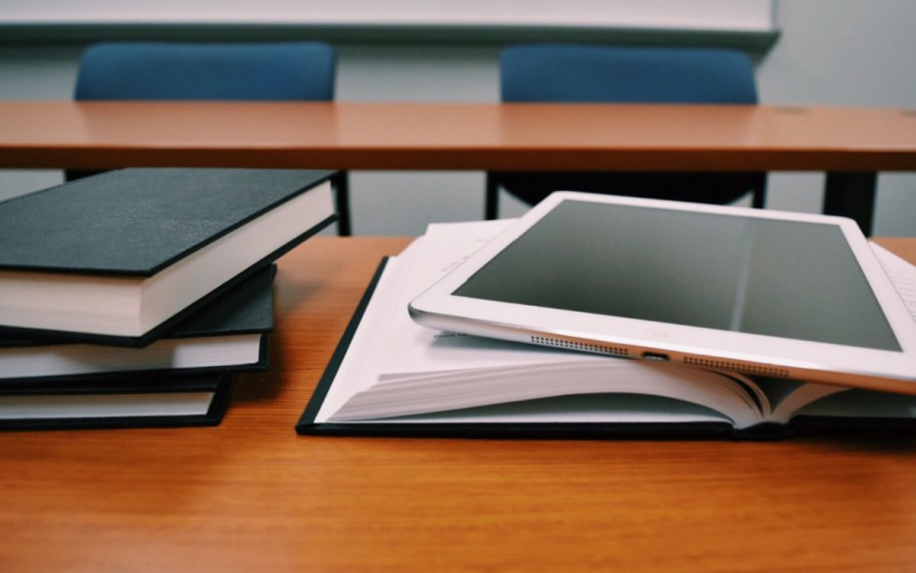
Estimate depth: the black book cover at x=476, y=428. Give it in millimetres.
roughly 288 millimetres
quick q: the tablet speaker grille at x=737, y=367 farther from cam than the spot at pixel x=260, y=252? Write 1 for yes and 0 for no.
0
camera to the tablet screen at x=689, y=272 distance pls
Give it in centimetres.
roughly 31.2 centimetres
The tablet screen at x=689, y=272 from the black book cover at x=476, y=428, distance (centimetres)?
roughly 9.7 centimetres
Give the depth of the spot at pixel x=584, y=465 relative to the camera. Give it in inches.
roughly 11.0 inches
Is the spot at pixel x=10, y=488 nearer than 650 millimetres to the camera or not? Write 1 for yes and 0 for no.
1
